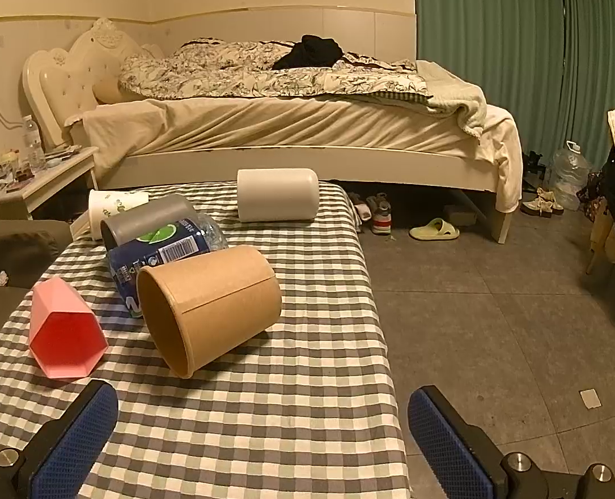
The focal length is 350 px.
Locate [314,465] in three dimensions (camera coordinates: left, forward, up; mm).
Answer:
(-8, 190, -135)

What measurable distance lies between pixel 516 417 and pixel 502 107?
9.083 ft

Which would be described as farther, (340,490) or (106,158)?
(106,158)

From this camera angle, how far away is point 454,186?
4.423 feet

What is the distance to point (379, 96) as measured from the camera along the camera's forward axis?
1.206 m

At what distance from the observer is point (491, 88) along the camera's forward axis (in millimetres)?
2494

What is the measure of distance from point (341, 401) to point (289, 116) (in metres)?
1.183

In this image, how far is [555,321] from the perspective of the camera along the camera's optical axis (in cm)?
104.0

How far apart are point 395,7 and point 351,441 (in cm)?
293.0

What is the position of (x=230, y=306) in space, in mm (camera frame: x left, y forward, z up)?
(52, 232, -38)

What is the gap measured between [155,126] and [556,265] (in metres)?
1.879

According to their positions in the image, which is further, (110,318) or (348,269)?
(348,269)

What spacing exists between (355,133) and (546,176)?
2.083m

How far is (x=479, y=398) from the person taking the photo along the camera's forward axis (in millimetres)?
789

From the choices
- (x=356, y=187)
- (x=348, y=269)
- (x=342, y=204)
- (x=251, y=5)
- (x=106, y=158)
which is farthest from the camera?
(x=251, y=5)

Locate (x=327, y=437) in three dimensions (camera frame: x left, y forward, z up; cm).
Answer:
(-1.6, 20.8, -12.3)

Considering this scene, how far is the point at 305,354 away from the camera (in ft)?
0.895

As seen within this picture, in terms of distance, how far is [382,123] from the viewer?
1262 mm

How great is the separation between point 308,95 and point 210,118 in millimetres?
381

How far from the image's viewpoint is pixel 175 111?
1.241 metres

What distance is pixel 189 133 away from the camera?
127.2 centimetres

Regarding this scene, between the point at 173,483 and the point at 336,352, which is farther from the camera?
the point at 336,352

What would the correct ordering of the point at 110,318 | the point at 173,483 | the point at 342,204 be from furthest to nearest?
the point at 342,204 > the point at 110,318 > the point at 173,483
